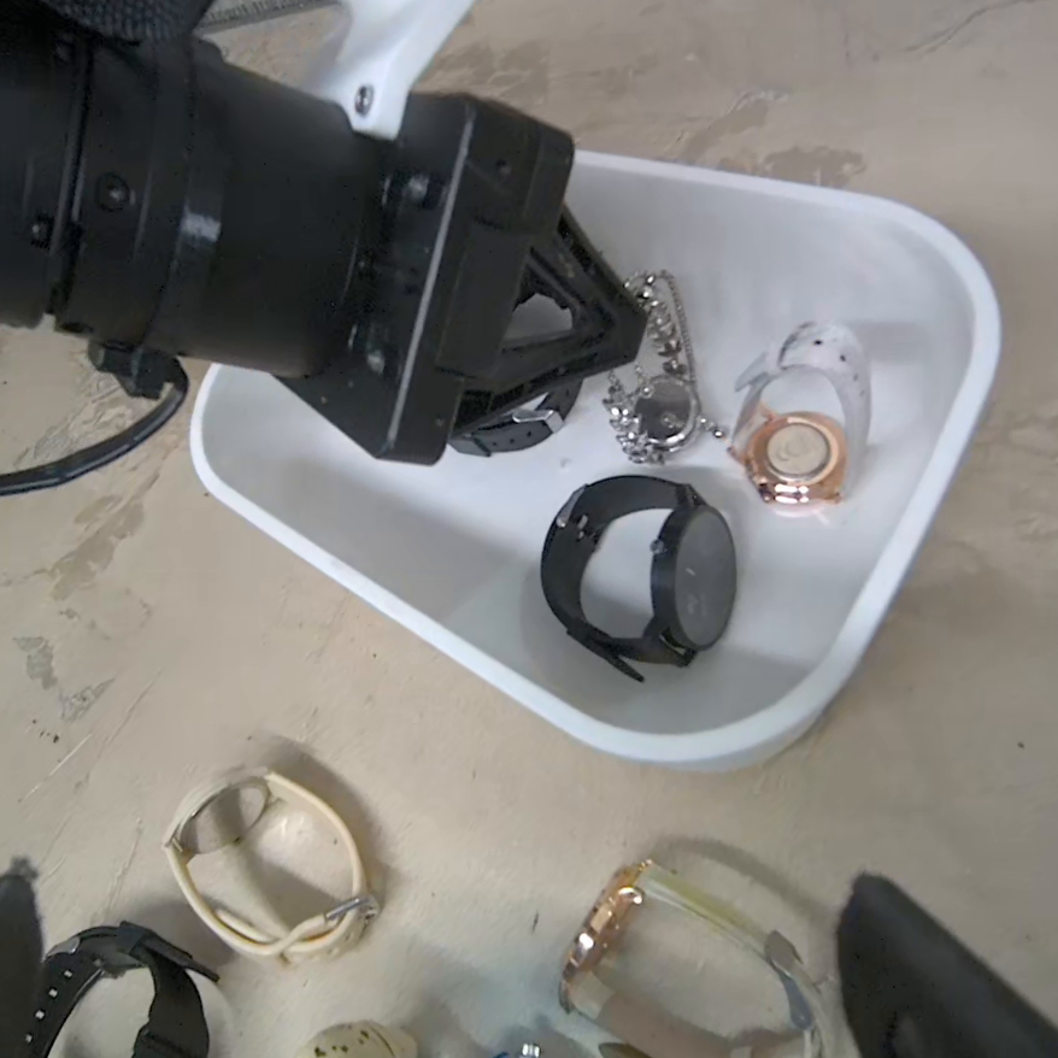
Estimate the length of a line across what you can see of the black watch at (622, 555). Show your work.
Physical size: about 6.3 cm
Opposite edges: (559, 511), (725, 628)
Apparent size = sqrt((725 - 559)^2 + (628 - 511)^2) = 203 px
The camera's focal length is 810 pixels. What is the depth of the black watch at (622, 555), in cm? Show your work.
Distance from the camera = focal length * physical size / apparent size = 810 * 6.3 / 203 = 25.1 cm
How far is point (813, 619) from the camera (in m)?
0.248
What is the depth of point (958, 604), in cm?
23.6
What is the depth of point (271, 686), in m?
0.322
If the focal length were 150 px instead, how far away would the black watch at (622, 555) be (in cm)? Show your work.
Distance from the camera = focal length * physical size / apparent size = 150 * 6.3 / 203 = 4.7 cm
